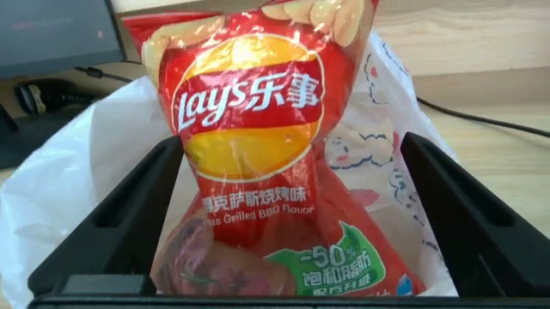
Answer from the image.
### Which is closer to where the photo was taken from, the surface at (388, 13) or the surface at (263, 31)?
surface at (263, 31)

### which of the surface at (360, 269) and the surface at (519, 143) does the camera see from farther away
surface at (519, 143)

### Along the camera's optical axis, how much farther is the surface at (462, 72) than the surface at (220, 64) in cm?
31.0

